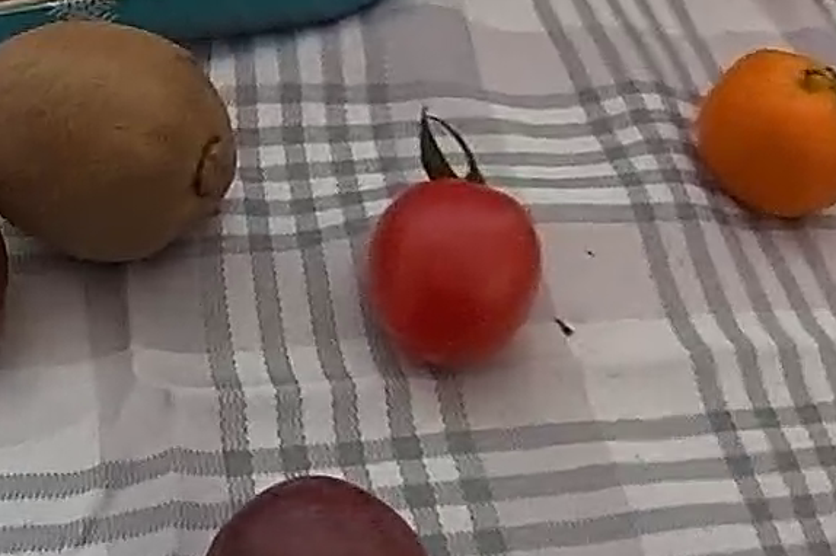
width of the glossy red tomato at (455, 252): 0.034 meters
